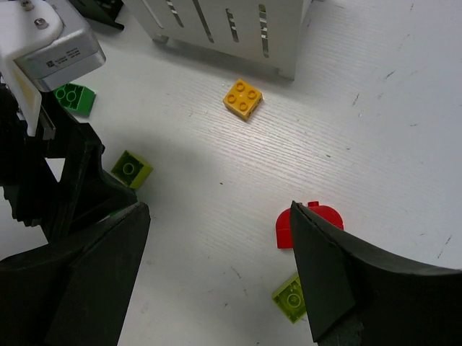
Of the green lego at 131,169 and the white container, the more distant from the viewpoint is the green lego.
